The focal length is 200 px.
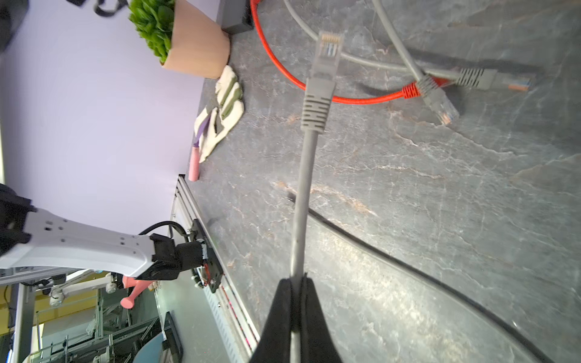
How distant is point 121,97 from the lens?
1.804 ft

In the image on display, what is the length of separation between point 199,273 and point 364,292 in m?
0.479

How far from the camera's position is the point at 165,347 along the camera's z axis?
72.3cm

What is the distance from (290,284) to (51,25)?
723mm

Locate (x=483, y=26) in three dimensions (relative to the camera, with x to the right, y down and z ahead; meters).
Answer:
(0.156, -0.114, 0.168)

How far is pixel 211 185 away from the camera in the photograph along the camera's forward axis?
53.6cm

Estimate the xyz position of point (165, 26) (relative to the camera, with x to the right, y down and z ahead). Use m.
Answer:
(-0.240, -0.261, 0.383)

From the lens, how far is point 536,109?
14.6cm

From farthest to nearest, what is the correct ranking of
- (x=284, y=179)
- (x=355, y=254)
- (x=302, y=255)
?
1. (x=284, y=179)
2. (x=355, y=254)
3. (x=302, y=255)

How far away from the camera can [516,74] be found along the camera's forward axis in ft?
0.502

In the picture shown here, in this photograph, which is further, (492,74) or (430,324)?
(430,324)

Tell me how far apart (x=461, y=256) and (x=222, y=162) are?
0.458 m

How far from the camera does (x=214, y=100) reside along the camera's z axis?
0.529 meters

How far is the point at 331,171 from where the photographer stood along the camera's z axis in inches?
10.59

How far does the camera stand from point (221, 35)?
18.01 inches

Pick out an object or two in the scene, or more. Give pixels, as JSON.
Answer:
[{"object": "grey cable", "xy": [306, 175]}]

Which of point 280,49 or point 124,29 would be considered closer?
point 280,49

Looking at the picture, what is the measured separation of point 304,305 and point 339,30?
299 mm
